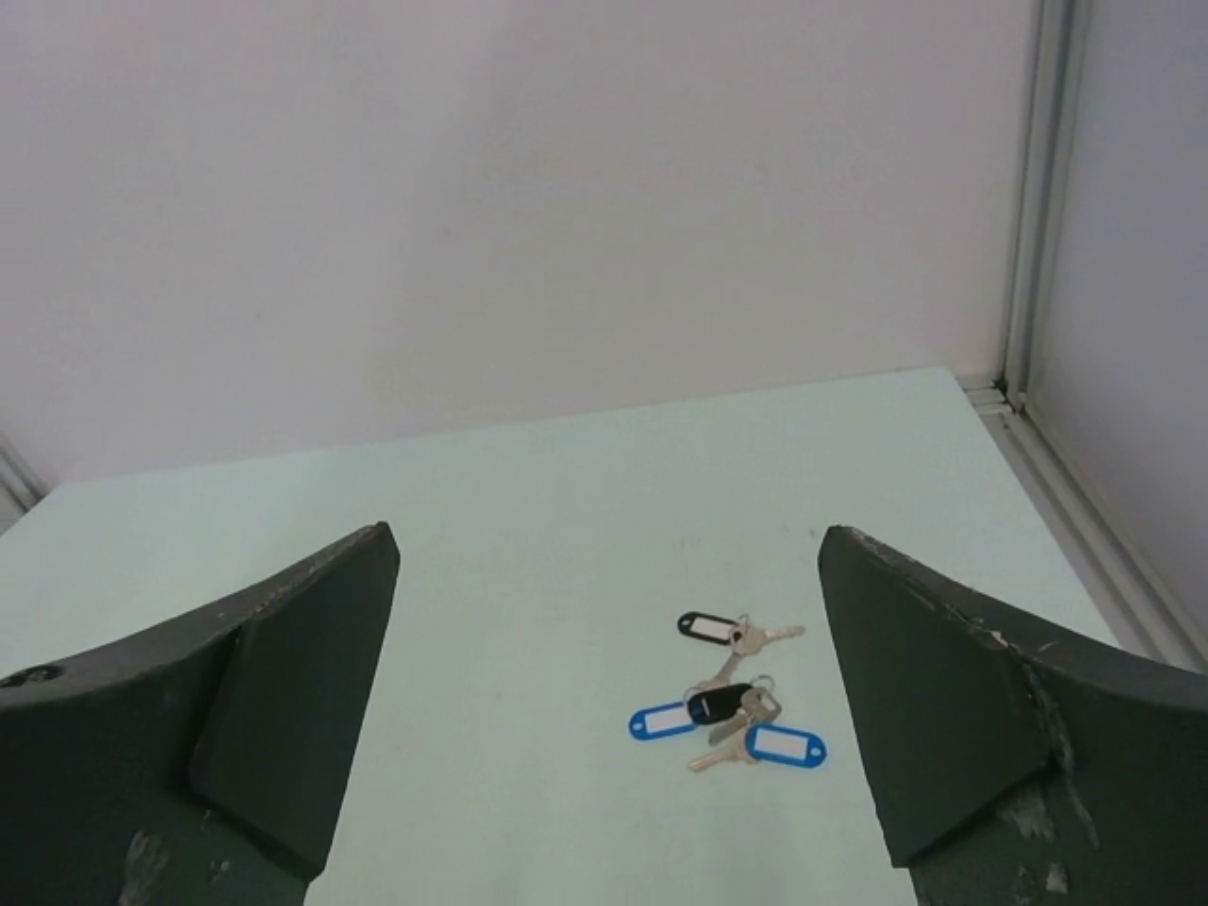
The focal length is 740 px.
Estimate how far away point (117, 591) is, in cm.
72.2
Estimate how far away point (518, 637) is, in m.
0.573
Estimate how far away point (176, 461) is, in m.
0.908
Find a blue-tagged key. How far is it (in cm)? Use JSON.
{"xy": [769, 744], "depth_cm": 45.4}
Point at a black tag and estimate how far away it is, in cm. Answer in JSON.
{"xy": [714, 706], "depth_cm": 48.1}
